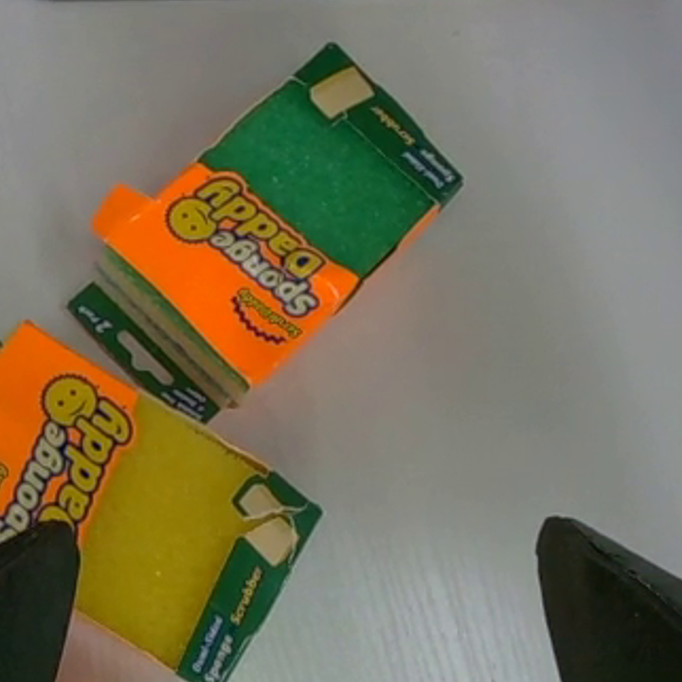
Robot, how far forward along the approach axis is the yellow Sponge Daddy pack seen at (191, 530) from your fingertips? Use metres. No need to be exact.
0.07 m

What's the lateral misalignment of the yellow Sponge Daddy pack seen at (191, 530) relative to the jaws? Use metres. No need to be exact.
Left: 0.04 m

